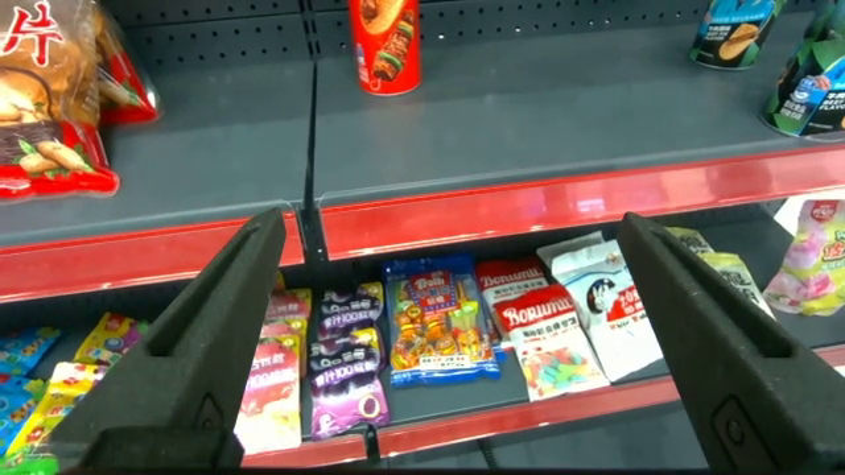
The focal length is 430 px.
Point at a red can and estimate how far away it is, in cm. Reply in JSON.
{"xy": [386, 60], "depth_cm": 42.0}
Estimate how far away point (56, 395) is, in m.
0.644
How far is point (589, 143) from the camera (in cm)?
36.1
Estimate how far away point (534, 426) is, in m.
0.639
